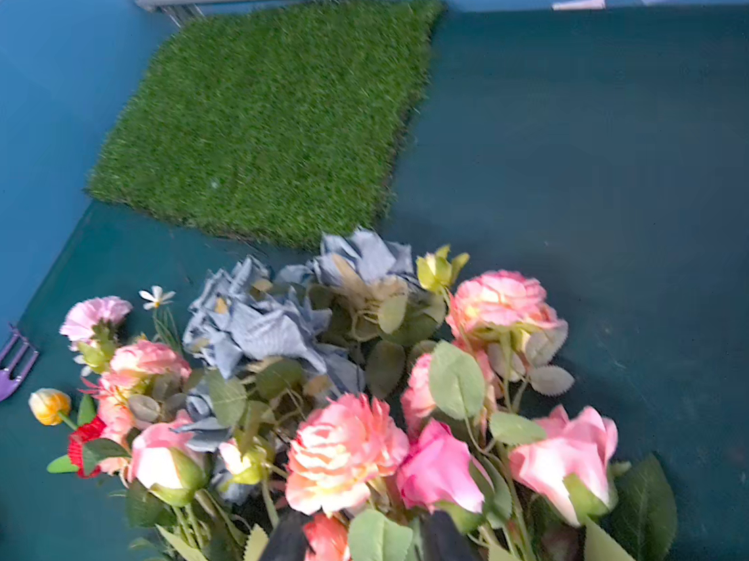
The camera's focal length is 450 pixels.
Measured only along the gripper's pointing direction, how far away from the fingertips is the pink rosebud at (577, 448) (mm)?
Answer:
137 mm along the approach axis.
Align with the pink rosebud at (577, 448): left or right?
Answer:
Easy: right.
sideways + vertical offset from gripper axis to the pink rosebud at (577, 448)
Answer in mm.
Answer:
It's 124 mm to the right and 108 mm down in the gripper's frame.
